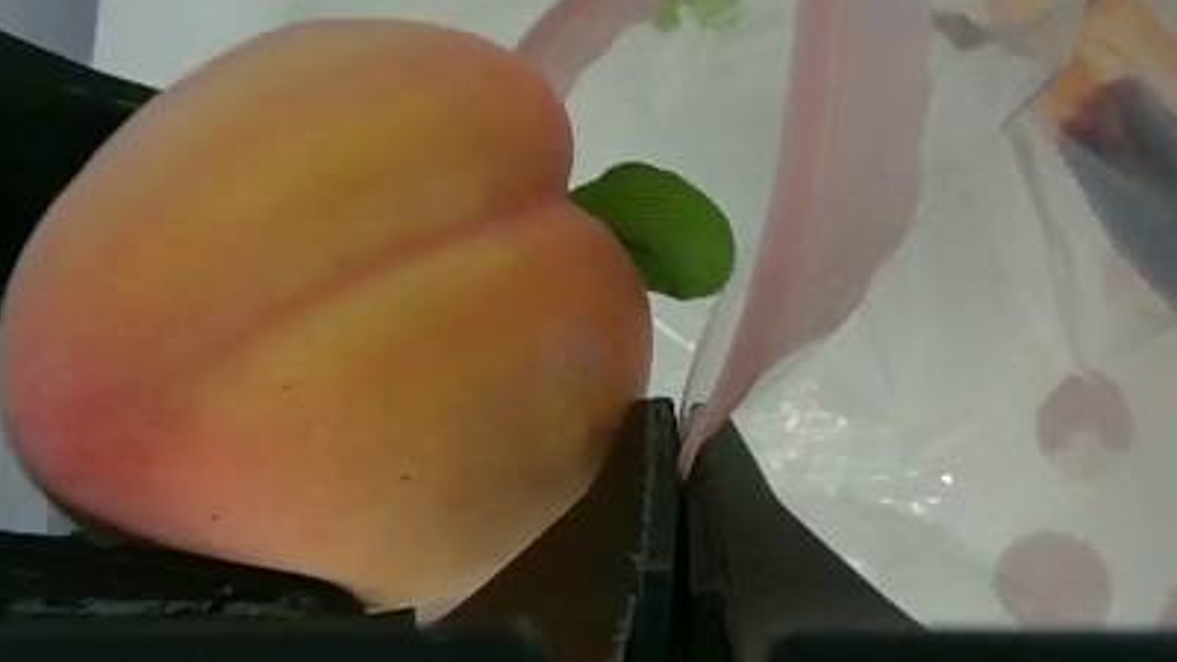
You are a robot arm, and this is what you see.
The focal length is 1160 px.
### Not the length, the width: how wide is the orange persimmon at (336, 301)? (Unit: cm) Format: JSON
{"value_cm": 7.3}

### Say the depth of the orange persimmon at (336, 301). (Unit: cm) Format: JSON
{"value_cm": 12.8}

